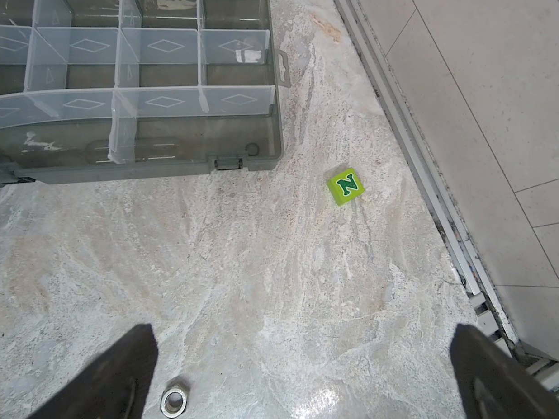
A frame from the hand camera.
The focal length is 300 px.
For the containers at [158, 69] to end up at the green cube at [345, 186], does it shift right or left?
Right
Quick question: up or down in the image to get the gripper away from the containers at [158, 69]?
Down
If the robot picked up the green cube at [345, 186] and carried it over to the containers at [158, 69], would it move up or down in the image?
Up
